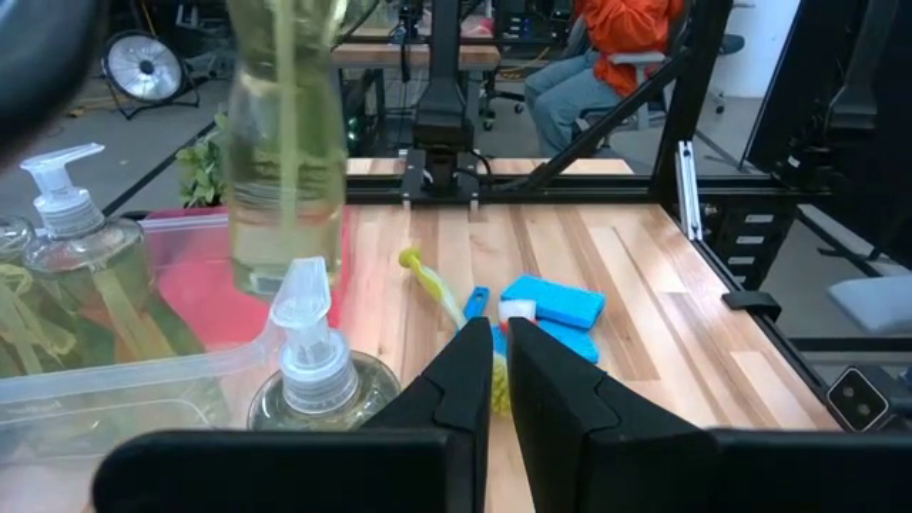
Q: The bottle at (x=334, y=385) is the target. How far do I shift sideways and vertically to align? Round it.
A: 6 cm to the left / 4 cm down
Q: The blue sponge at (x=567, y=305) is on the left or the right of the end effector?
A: right
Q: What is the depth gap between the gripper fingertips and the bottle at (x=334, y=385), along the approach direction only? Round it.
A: about 4 cm
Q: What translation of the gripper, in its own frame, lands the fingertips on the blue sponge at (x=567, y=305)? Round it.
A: 10 cm to the right / 15 cm down / 33 cm forward
